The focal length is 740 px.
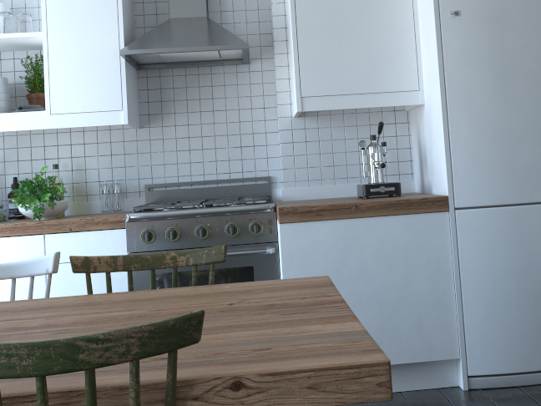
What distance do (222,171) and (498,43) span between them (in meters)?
1.68

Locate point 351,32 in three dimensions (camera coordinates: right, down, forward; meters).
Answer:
(0.41, -0.85, 3.62)

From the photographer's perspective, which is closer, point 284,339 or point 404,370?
point 284,339

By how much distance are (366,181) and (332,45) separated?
82 centimetres

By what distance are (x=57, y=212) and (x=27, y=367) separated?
2.82 metres

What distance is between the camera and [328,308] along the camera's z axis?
5.64 feet

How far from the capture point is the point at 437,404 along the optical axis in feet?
10.5

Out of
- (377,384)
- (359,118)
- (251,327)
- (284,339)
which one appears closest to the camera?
(377,384)

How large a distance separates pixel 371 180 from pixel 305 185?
43 centimetres

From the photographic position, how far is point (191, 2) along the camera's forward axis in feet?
12.9

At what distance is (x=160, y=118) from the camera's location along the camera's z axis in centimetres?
414

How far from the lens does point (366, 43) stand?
3.63 metres

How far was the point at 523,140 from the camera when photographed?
3315mm

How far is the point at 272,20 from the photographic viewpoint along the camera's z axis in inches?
157

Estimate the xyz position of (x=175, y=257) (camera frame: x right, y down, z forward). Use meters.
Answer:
(-0.29, 0.16, 2.30)

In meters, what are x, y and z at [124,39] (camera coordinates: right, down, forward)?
(-0.75, -0.84, 3.77)

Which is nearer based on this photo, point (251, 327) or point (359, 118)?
point (251, 327)

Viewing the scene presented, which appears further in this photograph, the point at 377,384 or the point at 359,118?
the point at 359,118

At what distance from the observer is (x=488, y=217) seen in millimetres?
3330

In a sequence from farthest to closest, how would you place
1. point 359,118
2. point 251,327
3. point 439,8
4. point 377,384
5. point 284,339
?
point 359,118
point 439,8
point 251,327
point 284,339
point 377,384

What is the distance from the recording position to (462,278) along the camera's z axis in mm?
3354

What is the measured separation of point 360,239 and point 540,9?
1.37m

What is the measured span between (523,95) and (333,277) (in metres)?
1.21
